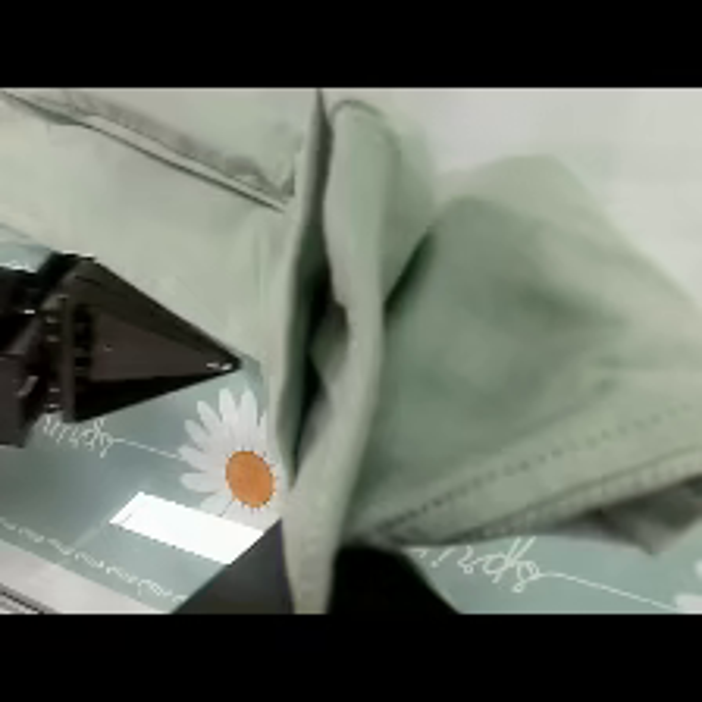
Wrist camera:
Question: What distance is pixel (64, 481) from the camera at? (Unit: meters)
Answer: 0.583

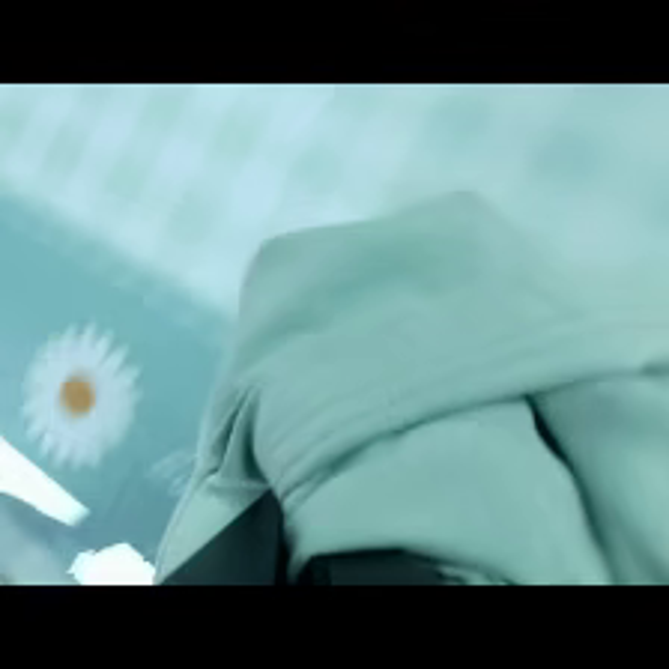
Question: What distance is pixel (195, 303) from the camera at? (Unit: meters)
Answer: 0.538

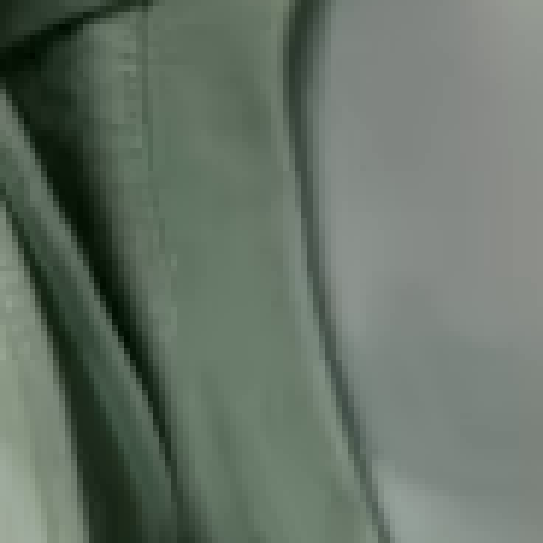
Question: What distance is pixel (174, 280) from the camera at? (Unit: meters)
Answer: 0.199

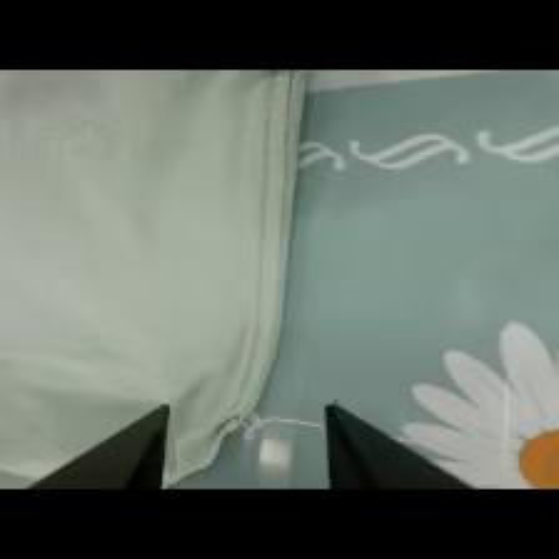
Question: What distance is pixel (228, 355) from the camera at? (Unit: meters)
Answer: 0.254

